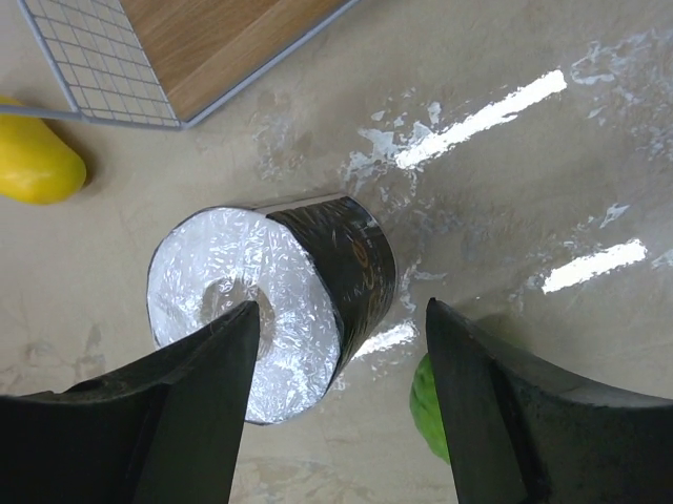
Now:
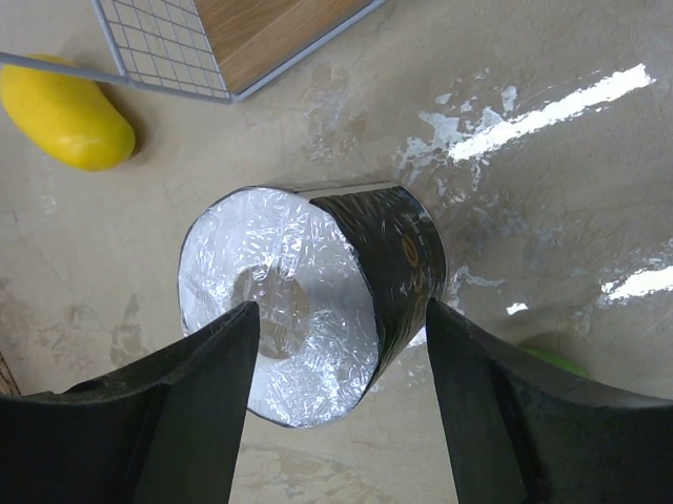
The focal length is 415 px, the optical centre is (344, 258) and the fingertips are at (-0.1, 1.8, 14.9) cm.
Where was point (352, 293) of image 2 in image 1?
[310, 294]
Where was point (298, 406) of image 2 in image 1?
[271, 403]
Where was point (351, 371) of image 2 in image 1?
[317, 364]
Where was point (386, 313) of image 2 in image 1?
[343, 310]
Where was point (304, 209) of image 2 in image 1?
[262, 223]
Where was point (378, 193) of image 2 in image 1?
[327, 204]
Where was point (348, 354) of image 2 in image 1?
[313, 349]
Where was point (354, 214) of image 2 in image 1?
[308, 225]
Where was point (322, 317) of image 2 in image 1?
[286, 319]
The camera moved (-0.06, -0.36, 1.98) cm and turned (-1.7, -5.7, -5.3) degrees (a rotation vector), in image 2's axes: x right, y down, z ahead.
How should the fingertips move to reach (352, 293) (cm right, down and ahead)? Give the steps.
Same point in image 1: (310, 294)
Lens distortion: small
Corrected for the turn = (310, 294) rotated by (1.7, 5.7, 5.3) degrees = (349, 280)
Disparity in y = 280 - 293 = -13 px
Pixels from centre = 280 - 258 = 22 px
Depth = (focal length * move down - pixels from centre * move ahead) / disparity = (415 * (-0.36) - 22 * 1.98) / (-13) = (-149.4 - 43.56) / (-13) = -192.96 / (-13) = 14.8 cm
Right of the camera = (x - centre x) * depth / focal length = (352 - 344) * 14.8 / 415 = 0.3 cm
Down from the camera = (y - centre y) * depth / focal length = (293 - 258) * 14.8 / 415 = 1.2 cm
Offset = (right, down, depth) - fingertips = (0.3, 1.2, 14.8) - (-0.1, 1.8, 14.9) = (0.4, -0.6, -0.1) cm
Between the fingers? yes
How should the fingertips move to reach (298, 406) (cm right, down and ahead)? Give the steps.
Same point in image 1: (271, 403)
Lens distortion: small
Corrected for the turn = (271, 403) rotated by (1.7, 5.7, 5.3) degrees = (301, 382)
Disparity in y = 382 - 406 = -24 px
Pixels from centre = 382 - 258 = 124 px
Depth = (focal length * move down - pixels from centre * move ahead) / disparity = (415 * (-0.36) - 124 * 1.98) / (-24) = (-149.4 - 245.52) / (-24) = -394.92 / (-24) = 16.5 cm
Right of the camera = (x - centre x) * depth / focal length = (298 - 344) * 16.5 / 415 = -1.8 cm
Down from the camera = (y - centre y) * depth / focal length = (406 - 258) * 16.5 / 415 = 5.9 cm
Offset = (right, down, depth) - fingertips = (-1.8, 5.9, 16.5) - (-0.1, 1.8, 14.9) = (-1.7, 4.1, 1.6) cm
Between the fingers? no
